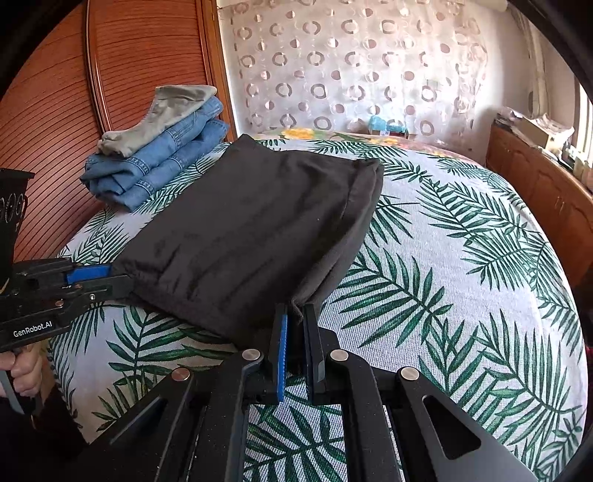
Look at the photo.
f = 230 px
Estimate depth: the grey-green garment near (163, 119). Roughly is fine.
299 millimetres
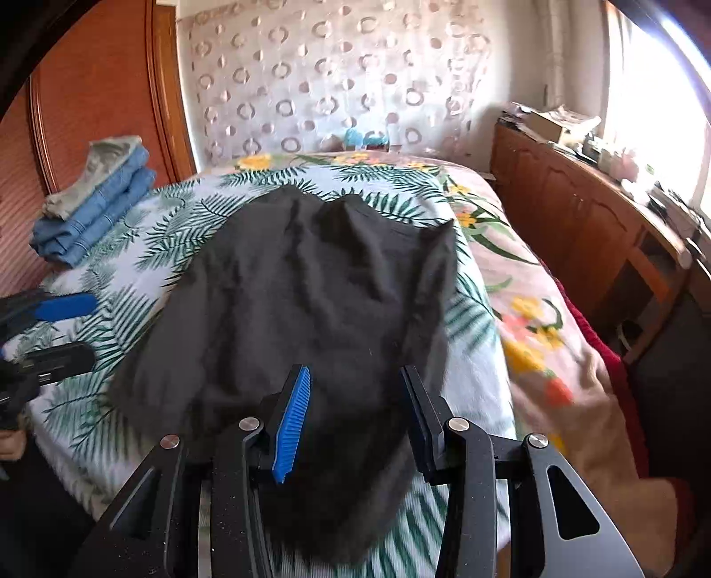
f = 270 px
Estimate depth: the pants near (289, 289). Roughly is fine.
197 millimetres
